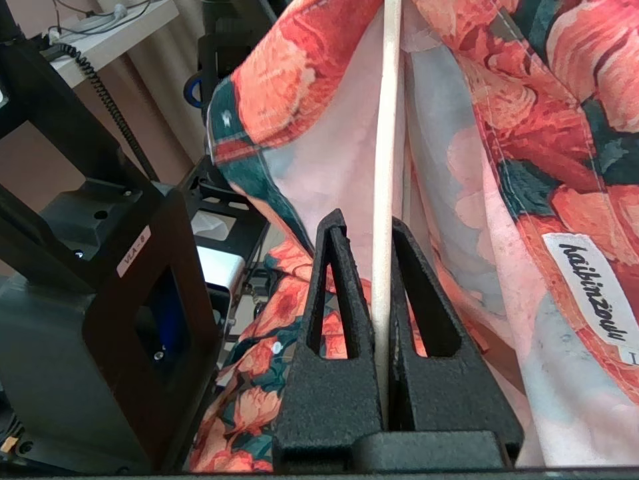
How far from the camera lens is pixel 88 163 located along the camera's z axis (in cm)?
29.6

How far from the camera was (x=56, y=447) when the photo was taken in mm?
406

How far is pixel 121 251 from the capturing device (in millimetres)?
283

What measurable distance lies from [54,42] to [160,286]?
1.20m

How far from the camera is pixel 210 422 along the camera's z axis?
444mm

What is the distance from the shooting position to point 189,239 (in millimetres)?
381

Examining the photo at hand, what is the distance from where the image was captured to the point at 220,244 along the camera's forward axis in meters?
0.61

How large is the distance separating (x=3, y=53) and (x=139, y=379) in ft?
0.79

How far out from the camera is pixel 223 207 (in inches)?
26.49

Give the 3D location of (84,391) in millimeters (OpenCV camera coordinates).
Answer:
(-169, 108, 308)

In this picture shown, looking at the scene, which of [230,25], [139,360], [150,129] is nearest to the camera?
[139,360]

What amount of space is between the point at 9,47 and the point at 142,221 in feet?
0.40

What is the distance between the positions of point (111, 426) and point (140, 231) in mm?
171

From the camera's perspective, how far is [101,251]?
26.8 cm

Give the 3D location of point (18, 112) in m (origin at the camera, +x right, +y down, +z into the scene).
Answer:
(-0.186, -0.079, 0.266)

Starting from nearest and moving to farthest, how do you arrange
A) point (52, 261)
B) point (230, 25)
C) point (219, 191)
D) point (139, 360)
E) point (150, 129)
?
point (52, 261) → point (139, 360) → point (230, 25) → point (219, 191) → point (150, 129)

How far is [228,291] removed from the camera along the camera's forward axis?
0.55 m

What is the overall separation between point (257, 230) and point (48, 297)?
1.283 feet

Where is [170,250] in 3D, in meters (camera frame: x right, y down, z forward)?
(-0.122, 0.009, 0.349)

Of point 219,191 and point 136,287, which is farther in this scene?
point 219,191

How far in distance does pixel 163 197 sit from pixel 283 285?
0.24m

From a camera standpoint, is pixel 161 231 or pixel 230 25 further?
pixel 230 25

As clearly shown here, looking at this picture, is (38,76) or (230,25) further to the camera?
(230,25)
